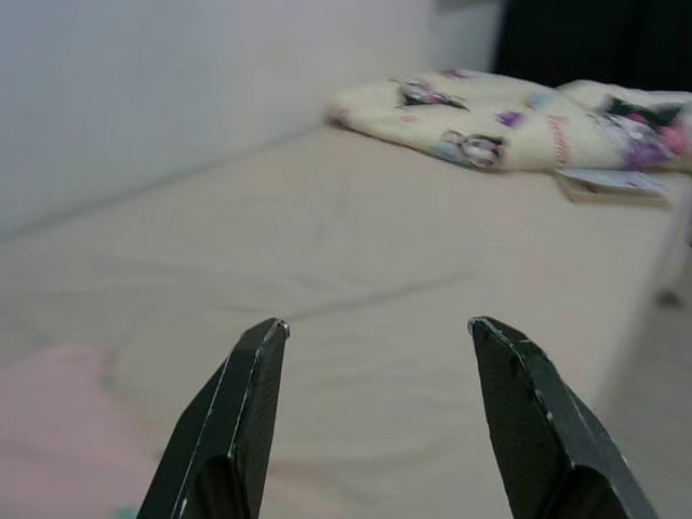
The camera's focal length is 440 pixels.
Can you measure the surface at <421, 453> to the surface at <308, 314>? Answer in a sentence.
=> The surface at <308, 314> lies at a distance from the surface at <421, 453> of about 264 millimetres.
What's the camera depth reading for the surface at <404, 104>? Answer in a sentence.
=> The estimated depth of the surface at <404, 104> from the camera is 1327 millimetres.
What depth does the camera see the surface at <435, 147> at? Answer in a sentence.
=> The depth of the surface at <435, 147> is 1109 millimetres.
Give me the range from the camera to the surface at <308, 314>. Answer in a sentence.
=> The camera is separated from the surface at <308, 314> by 672 millimetres.
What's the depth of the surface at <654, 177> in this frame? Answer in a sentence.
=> The surface at <654, 177> sits 1063 millimetres from the camera.
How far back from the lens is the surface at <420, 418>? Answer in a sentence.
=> From the lens, the surface at <420, 418> is about 531 millimetres away.
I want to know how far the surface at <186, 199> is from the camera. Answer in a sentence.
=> In this image, the depth of the surface at <186, 199> is roughly 930 millimetres.
